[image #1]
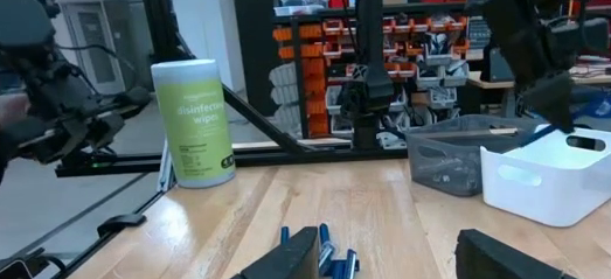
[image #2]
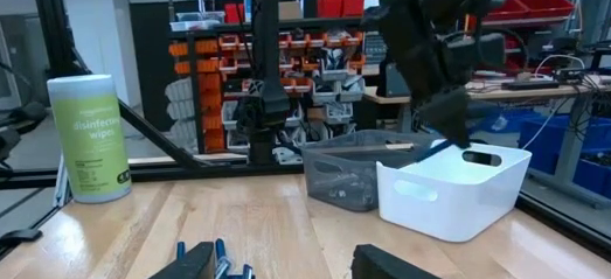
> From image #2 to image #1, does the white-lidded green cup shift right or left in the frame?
right
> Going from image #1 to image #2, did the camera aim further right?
yes
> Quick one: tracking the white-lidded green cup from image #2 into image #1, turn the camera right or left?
right
